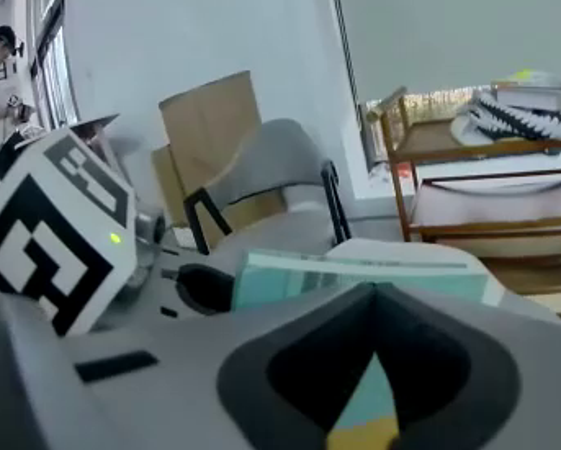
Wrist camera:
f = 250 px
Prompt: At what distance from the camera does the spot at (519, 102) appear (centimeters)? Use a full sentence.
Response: The range from the camera to the spot at (519, 102) is 30.8 centimeters.

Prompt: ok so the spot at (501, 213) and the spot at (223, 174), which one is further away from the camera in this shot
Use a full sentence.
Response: Looking at the spot at (501, 213) and the spot at (223, 174), the one further back is the spot at (223, 174).

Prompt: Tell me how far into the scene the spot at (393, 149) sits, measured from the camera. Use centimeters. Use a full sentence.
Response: The spot at (393, 149) has a depth from the camera of 52.6 centimeters.

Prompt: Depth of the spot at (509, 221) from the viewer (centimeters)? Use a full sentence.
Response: Seen from the camera, the spot at (509, 221) lies at a depth of 43.7 centimeters.

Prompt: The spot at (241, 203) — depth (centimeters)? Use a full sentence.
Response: From the lens, the spot at (241, 203) is about 123.3 centimeters away.

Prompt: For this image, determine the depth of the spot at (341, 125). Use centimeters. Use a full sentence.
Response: The camera is separated from the spot at (341, 125) by 86.8 centimeters.

